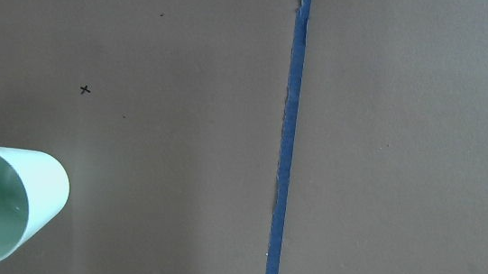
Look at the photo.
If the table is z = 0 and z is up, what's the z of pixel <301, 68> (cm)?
about 0 centimetres
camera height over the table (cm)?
about 33 centimetres
